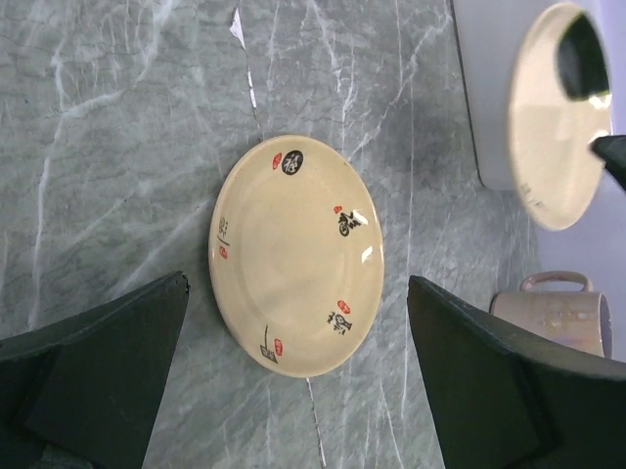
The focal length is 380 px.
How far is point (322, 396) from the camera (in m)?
0.26
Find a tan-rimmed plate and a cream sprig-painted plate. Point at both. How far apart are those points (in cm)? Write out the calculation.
Tan-rimmed plate: pixel (558, 173), depth ≈ 28.4 cm
Cream sprig-painted plate: pixel (296, 264), depth ≈ 24.8 cm
Gap in the image plane ≈ 20.5 cm
Depth gap = 28.4 - 24.8 = 3.6 cm
Distance = √(gap in the image plane² + depth gap²) = √(20.5² + 3.6²) = 20.8 cm
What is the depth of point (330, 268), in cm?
26.9
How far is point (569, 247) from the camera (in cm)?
69.6
